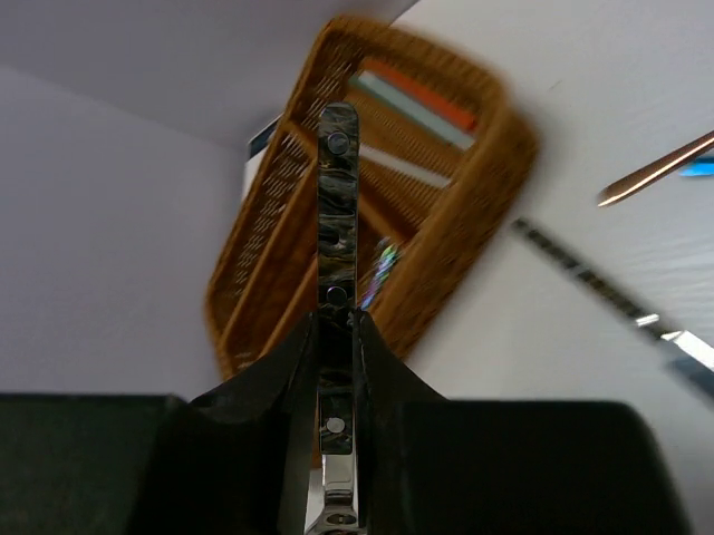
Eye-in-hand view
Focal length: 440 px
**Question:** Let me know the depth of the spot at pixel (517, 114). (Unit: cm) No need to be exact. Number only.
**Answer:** 27

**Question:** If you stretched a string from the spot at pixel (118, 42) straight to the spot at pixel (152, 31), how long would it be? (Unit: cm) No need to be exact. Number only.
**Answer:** 5

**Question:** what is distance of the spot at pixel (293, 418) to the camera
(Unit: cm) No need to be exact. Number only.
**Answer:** 8

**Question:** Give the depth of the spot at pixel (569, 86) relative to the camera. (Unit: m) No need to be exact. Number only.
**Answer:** 0.29

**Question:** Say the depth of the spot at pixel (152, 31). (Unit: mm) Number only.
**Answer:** 491

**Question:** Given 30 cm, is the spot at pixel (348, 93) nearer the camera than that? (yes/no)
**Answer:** no

